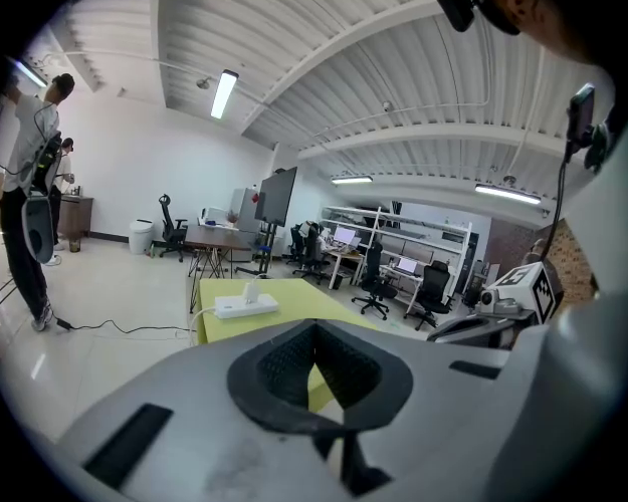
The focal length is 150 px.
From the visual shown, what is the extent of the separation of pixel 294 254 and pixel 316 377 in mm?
3508

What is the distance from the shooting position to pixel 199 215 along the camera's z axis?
2.639 meters

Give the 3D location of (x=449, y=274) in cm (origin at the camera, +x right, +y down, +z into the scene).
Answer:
(244.3, 43.5, 219.1)

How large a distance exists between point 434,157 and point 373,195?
208.2 cm

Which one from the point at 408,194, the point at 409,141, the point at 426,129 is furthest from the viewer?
the point at 408,194

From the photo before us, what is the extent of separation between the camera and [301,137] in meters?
2.813

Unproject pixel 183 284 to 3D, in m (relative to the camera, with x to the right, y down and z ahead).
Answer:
(-1.672, 0.439, 1.568)

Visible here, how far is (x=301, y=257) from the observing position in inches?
128.81

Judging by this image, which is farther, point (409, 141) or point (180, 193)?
point (180, 193)

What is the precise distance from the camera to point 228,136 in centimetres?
252.1

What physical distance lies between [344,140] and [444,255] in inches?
157.81

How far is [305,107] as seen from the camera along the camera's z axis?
186.8cm

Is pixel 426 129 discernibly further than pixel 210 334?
Yes

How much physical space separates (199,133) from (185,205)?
4.944 ft

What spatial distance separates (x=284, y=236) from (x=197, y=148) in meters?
2.850

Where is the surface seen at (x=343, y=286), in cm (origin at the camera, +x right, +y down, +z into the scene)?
(64.9, 79.7, 329.7)

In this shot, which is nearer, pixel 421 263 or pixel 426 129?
pixel 426 129

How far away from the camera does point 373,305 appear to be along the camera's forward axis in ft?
7.857

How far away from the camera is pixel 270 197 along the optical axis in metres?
2.036

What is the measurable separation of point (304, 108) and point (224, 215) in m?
2.172

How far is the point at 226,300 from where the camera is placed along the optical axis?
0.462 m

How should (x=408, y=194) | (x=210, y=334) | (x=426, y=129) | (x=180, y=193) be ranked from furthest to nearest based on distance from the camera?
1. (x=408, y=194)
2. (x=180, y=193)
3. (x=426, y=129)
4. (x=210, y=334)

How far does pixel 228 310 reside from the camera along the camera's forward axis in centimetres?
42.0
